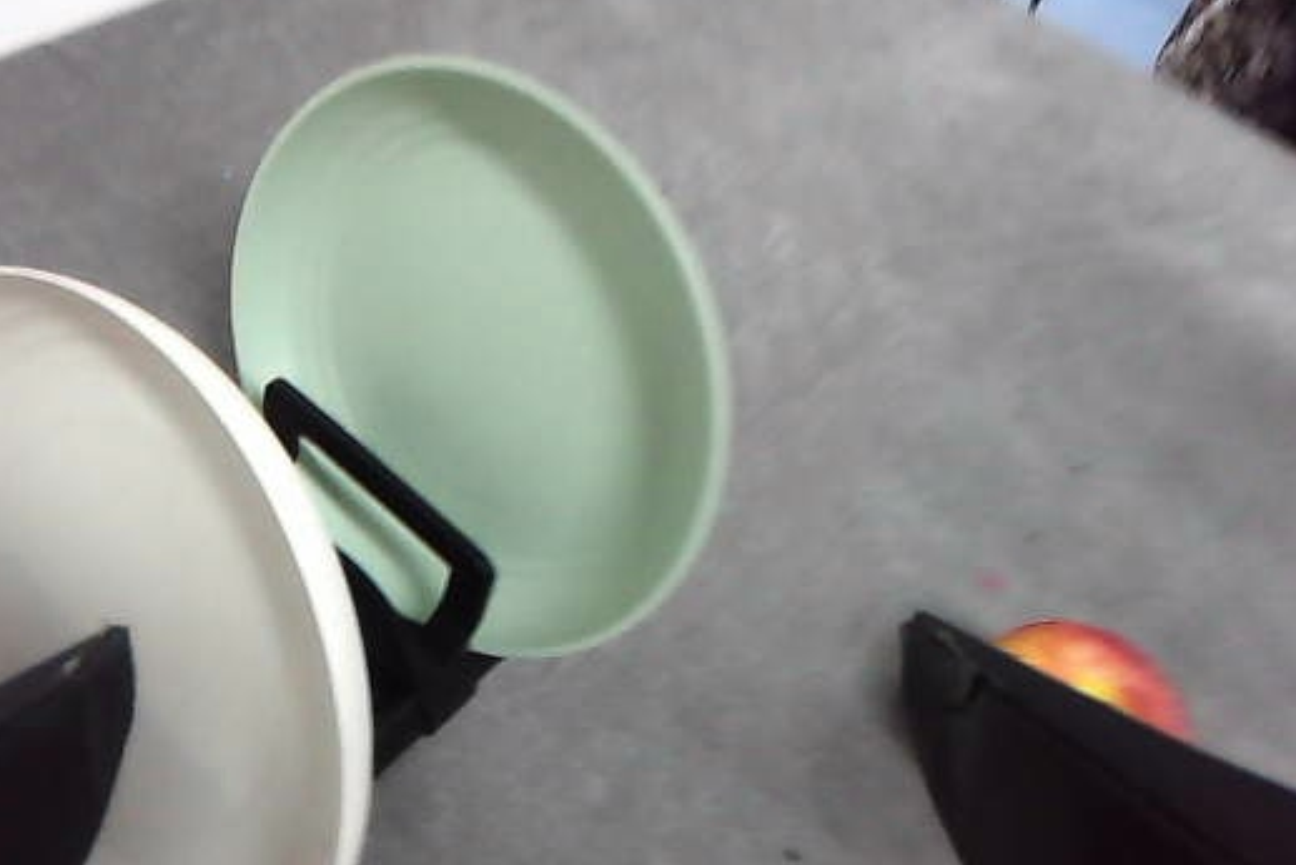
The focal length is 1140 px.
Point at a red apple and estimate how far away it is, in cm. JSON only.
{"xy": [1089, 658], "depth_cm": 38.5}
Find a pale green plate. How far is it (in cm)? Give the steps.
Position in the image: (465, 269)
Edge pixels: (298, 115), (693, 558)
Size in the image = √((693 - 298)² + (558 - 115)²) = 594 px
Actual size ≈ 19.1 cm
Depth = focal length × actual size / size in the image = 1140 × 19.1 / 594 = 36.7 cm
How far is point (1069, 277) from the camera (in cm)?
61.1
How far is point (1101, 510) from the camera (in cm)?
51.4
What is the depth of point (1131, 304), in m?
0.603
